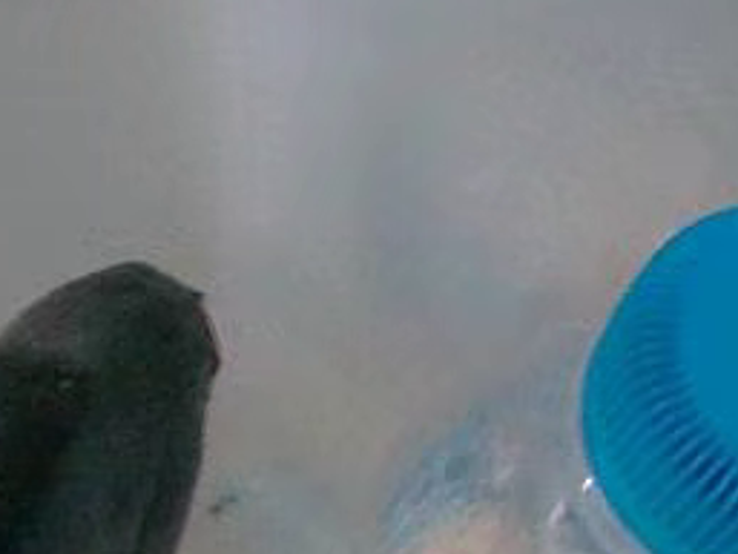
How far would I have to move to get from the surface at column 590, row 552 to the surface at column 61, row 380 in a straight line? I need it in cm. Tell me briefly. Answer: Straight line: 4.3 cm.
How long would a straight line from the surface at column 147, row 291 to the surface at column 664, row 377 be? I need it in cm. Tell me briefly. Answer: roughly 4.2 cm
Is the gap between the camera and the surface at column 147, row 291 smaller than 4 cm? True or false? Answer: false
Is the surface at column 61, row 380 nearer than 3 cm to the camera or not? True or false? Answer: false
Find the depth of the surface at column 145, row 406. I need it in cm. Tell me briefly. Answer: Close to 8.1 cm.
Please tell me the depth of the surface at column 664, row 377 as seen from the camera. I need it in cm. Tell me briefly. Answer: It's about 7.7 cm away.
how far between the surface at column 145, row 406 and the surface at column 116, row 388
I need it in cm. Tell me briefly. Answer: 0.3 cm
